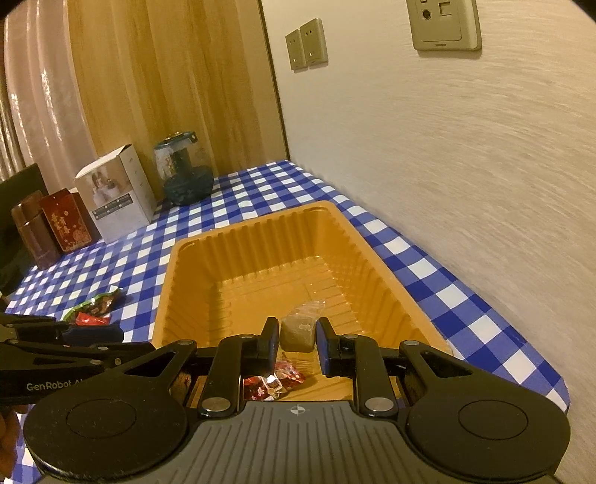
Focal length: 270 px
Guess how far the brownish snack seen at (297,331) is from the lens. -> 13 cm
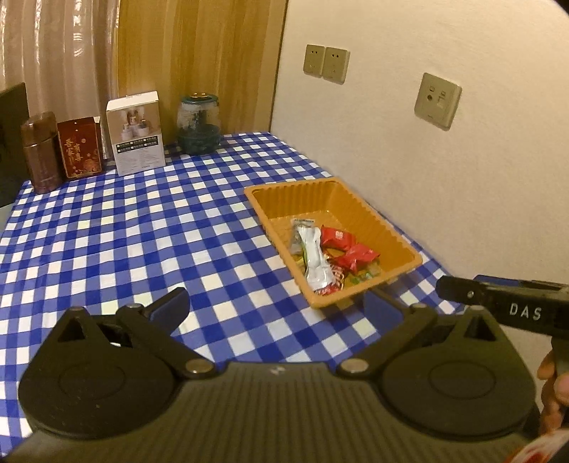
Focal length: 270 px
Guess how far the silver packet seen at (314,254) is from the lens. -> 41 cm
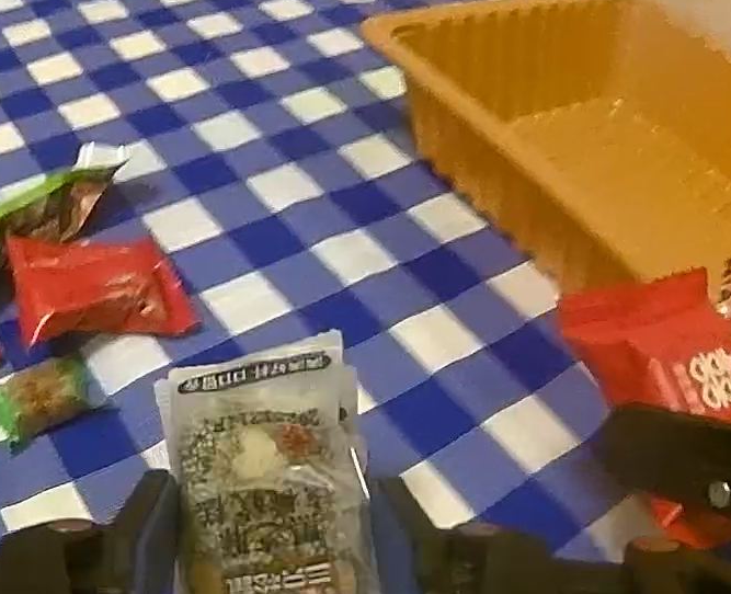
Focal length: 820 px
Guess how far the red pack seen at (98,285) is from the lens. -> 29 cm
